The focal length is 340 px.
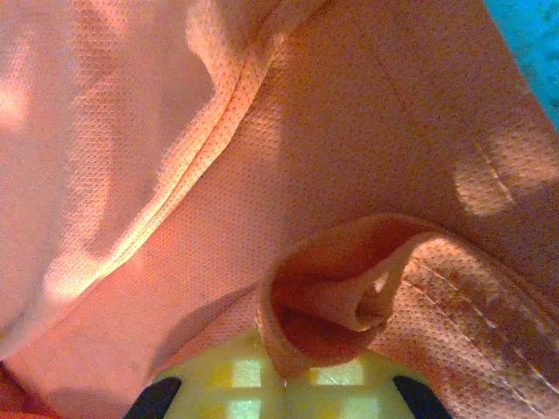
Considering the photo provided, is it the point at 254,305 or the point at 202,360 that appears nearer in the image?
the point at 202,360

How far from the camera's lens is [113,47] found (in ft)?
0.306

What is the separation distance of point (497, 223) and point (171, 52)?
0.275 ft

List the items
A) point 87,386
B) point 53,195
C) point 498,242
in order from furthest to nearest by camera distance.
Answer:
point 87,386, point 53,195, point 498,242

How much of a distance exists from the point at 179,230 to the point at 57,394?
213mm

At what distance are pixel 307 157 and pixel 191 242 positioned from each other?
49mm

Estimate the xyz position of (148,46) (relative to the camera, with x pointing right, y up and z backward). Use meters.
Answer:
(-0.035, 0.044, -0.089)

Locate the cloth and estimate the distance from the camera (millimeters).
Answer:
(341,296), 74 millimeters

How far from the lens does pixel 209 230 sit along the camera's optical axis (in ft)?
0.328

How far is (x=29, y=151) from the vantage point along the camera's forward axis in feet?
0.434

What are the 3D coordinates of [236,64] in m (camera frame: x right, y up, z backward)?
(-0.010, 0.034, -0.077)

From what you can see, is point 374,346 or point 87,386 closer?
point 374,346

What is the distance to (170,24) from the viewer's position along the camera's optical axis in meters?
0.083

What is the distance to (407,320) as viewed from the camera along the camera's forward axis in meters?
0.082

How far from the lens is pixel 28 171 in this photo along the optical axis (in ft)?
0.453

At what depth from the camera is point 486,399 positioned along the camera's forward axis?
76 mm

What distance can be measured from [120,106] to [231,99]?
42 millimetres

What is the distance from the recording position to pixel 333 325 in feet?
0.263
